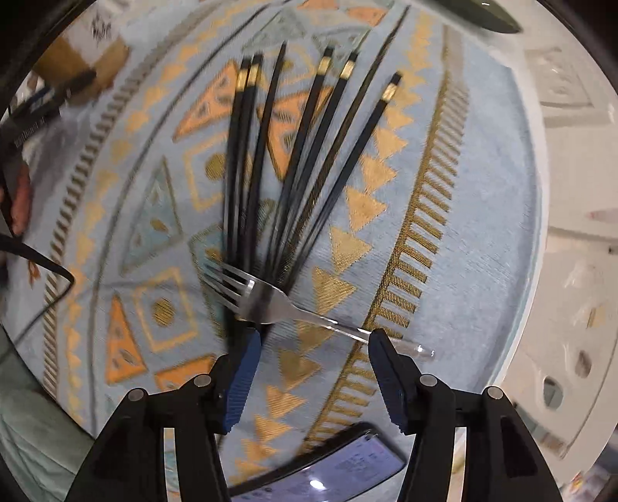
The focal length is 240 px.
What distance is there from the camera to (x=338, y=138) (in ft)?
0.522

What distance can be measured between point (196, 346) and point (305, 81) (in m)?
0.232

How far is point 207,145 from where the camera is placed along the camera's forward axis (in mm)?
151

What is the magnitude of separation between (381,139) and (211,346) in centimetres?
20.5

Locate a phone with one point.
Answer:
[328, 467]

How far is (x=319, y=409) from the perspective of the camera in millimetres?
169

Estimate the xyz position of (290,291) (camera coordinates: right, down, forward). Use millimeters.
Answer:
(-14, 12, 162)

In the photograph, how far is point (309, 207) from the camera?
0.525ft

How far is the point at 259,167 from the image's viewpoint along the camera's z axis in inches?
6.10

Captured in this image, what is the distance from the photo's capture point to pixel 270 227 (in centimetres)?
15.9

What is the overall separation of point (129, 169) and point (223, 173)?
9.3cm

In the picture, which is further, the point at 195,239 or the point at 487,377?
the point at 487,377

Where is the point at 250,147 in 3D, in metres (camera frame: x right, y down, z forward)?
(-0.045, -0.093, 0.154)

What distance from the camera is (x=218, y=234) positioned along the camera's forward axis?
15.6cm

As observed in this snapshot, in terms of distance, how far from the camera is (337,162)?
160mm

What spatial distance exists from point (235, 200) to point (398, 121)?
0.149 meters

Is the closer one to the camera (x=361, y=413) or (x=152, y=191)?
(x=152, y=191)
